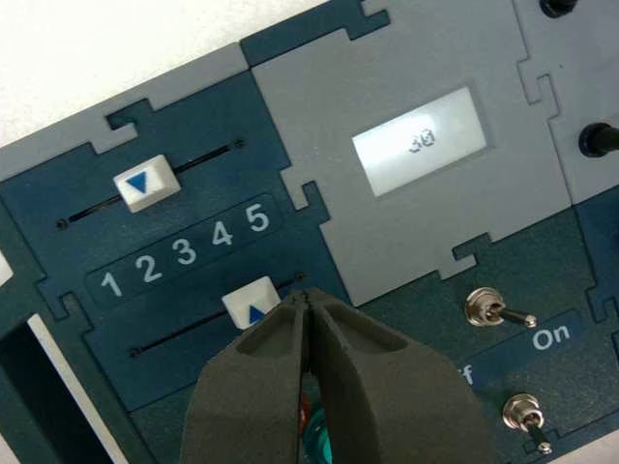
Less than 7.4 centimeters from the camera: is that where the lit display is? no
